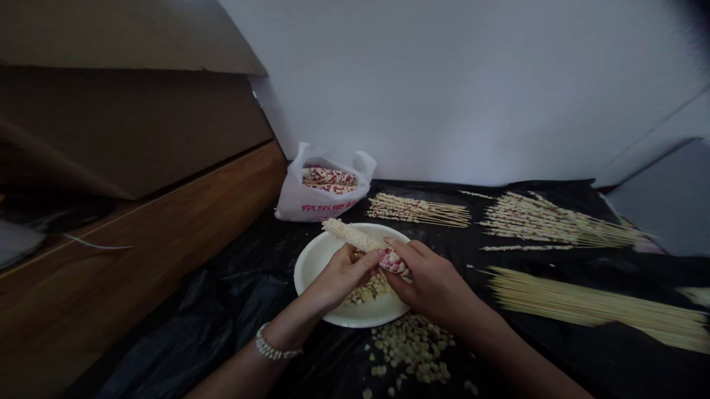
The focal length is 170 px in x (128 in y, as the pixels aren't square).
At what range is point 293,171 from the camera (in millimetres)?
326

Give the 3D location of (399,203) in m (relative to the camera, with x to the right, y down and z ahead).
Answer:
(0.104, 0.007, 0.473)

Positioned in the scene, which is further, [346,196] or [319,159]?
[319,159]

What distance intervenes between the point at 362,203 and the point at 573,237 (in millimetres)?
475

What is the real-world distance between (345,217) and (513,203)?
0.45m

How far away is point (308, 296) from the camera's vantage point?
0.20m

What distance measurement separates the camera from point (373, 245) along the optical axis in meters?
0.25

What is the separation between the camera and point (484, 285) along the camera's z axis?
11.71 inches

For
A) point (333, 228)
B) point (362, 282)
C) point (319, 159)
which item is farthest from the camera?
point (319, 159)

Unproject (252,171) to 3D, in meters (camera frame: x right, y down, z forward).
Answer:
(-0.287, -0.106, 0.456)

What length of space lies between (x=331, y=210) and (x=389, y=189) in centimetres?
23.6

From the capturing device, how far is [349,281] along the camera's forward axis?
207 mm

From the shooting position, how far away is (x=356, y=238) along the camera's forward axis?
25.5 cm

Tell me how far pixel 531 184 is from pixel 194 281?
2.783 ft

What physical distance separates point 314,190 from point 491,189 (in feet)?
1.79

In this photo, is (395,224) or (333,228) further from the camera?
(395,224)

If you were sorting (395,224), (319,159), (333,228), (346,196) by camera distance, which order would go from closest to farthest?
(333,228)
(346,196)
(395,224)
(319,159)

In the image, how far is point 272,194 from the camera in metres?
0.53

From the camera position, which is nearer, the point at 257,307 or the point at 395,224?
the point at 257,307

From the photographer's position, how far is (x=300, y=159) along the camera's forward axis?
32.3 cm

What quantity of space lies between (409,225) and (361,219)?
0.12 metres

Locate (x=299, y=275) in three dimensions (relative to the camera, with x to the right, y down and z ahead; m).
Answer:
(-0.101, 0.159, 0.282)

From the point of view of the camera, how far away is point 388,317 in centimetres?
23.2
